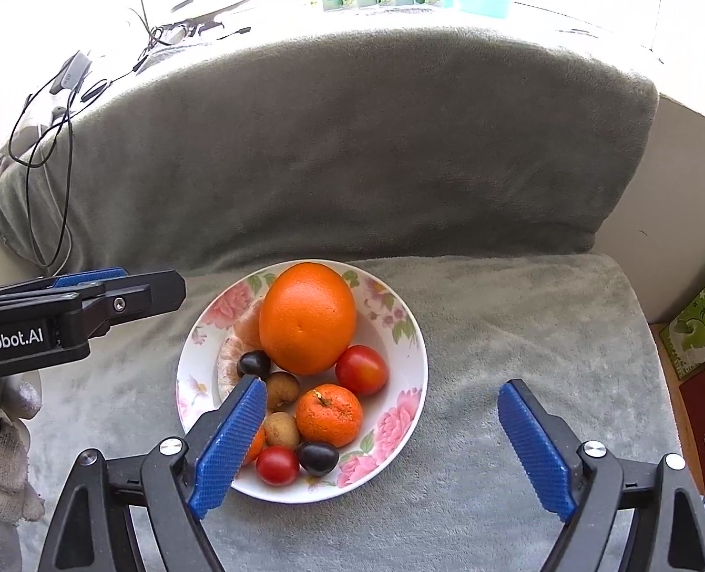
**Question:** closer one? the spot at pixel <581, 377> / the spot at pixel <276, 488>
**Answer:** the spot at pixel <276, 488>

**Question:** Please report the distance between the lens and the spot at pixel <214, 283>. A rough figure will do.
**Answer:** 0.30 m

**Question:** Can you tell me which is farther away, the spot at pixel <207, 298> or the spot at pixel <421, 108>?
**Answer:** the spot at pixel <207, 298>

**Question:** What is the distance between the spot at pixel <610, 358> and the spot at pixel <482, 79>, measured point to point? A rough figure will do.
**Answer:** 0.24 m

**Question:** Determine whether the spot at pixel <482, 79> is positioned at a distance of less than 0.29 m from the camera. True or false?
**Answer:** true

